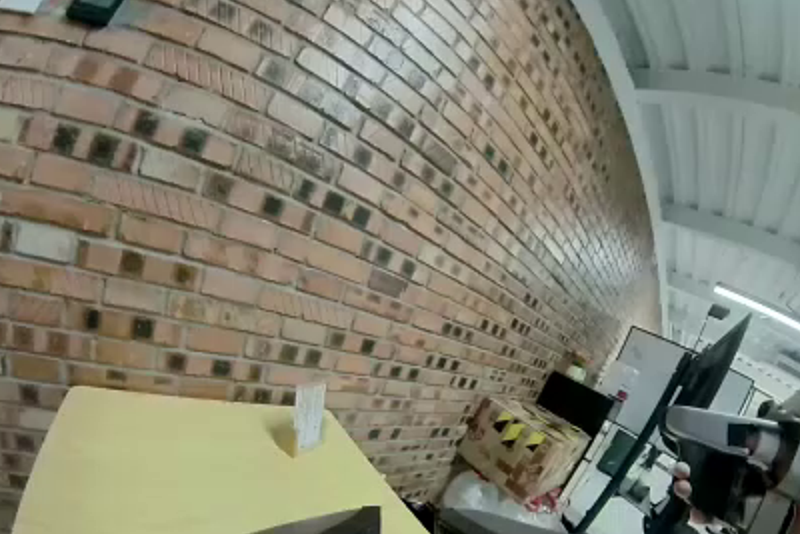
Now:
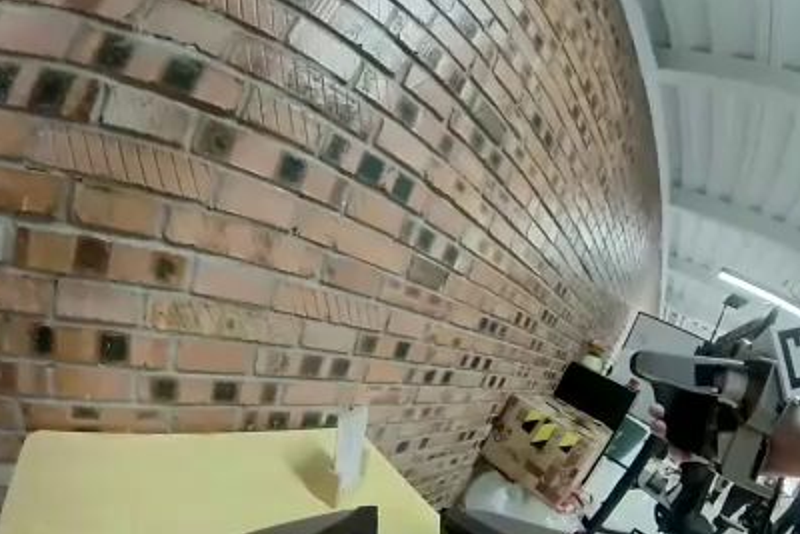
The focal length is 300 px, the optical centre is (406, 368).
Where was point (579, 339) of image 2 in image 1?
[559, 348]
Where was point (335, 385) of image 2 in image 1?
[309, 371]
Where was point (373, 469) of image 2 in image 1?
[331, 436]
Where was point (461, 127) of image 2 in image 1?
[412, 164]
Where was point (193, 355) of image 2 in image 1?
[199, 338]
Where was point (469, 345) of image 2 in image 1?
[433, 346]
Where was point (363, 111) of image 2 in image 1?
[326, 160]
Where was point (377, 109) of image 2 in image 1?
[337, 157]
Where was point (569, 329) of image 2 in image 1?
[545, 338]
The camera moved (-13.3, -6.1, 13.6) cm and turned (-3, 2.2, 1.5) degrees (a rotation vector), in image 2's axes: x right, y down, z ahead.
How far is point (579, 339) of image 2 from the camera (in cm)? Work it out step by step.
Same point in image 1: (559, 348)
Lens distortion: too large to triangulate
Depth by eye ≈ 156.1 cm
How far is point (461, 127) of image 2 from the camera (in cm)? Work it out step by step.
Same point in image 1: (412, 164)
Lens distortion: too large to triangulate
Depth by eye ≈ 50.1 cm
